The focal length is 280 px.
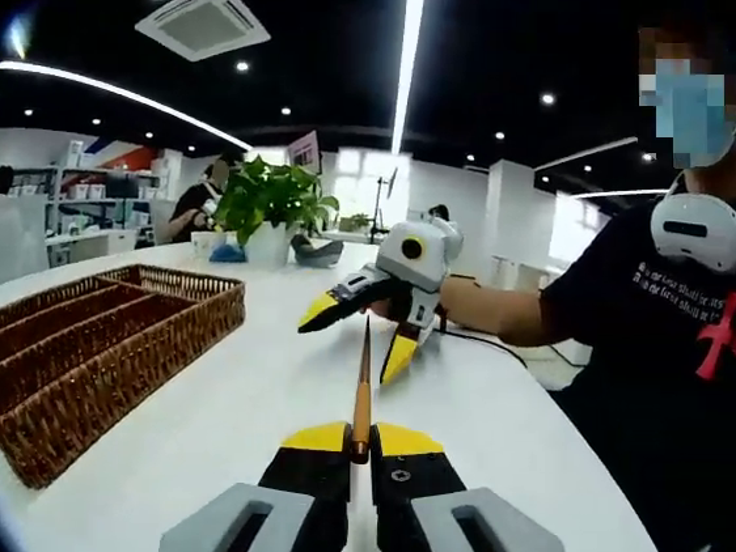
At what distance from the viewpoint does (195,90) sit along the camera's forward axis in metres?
2.440

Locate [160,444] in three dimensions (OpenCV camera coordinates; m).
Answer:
(-0.122, 0.097, 0.105)

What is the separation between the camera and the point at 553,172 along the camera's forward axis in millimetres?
3292

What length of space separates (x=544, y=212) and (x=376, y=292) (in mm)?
3950

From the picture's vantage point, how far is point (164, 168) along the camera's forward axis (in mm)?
3211

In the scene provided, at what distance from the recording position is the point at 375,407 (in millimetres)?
167

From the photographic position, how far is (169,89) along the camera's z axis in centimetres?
221.2

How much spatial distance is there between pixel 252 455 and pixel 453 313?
273mm

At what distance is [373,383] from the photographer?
19.3cm

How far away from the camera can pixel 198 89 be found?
2428 mm

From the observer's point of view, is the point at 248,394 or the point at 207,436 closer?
the point at 207,436

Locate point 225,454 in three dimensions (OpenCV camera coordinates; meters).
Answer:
(-0.077, 0.097, 0.113)

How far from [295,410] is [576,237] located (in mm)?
4488

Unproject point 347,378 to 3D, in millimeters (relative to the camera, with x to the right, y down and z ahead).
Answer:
(-15, 77, 197)

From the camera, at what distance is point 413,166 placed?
392.7 centimetres

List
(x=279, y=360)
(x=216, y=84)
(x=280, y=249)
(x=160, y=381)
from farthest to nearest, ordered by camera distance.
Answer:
(x=216, y=84)
(x=280, y=249)
(x=279, y=360)
(x=160, y=381)

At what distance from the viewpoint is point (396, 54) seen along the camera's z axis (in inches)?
84.00

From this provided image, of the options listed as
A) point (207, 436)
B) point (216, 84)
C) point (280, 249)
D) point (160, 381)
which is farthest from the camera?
point (216, 84)

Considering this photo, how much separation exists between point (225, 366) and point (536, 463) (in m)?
0.233

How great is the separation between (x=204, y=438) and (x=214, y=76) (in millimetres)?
3702

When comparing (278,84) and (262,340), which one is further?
(278,84)

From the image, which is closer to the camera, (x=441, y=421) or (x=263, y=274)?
(x=441, y=421)

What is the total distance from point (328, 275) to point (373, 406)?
0.349 metres
